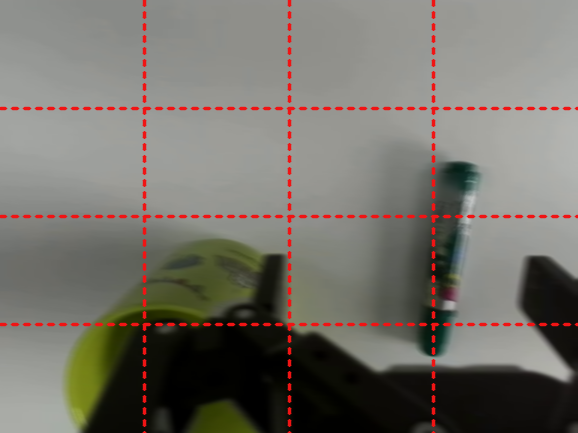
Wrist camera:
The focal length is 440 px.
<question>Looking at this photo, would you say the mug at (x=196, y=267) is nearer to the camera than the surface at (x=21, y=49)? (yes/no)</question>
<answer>yes</answer>
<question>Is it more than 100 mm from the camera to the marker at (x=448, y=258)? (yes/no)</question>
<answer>yes</answer>
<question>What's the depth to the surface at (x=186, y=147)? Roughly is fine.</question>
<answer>From the viewpoint of this photo, the surface at (x=186, y=147) is 260 mm away.</answer>
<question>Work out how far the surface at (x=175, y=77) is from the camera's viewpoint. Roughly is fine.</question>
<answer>Measured from the camera, the surface at (x=175, y=77) is 251 mm away.</answer>
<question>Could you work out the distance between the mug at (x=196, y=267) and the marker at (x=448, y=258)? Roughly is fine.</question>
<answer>The straight-line distance between the mug at (x=196, y=267) and the marker at (x=448, y=258) is 140 mm.</answer>
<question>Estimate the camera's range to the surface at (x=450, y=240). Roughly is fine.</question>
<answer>The surface at (x=450, y=240) appears at a camera distance of 246 mm.</answer>
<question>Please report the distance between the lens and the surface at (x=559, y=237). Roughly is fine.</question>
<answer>Judging by eye, the surface at (x=559, y=237) is 256 mm from the camera.</answer>
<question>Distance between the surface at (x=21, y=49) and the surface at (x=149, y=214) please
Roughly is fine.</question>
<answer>A straight line from the surface at (x=21, y=49) to the surface at (x=149, y=214) would be 111 mm long.</answer>
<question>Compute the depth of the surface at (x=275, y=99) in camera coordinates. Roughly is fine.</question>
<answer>In this image, the depth of the surface at (x=275, y=99) is roughly 249 mm.</answer>
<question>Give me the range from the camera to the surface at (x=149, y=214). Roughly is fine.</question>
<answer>The photo places the surface at (x=149, y=214) at a depth of 271 mm.</answer>
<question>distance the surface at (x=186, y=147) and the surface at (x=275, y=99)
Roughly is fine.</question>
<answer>The actual distance between the surface at (x=186, y=147) and the surface at (x=275, y=99) is close to 59 mm.</answer>
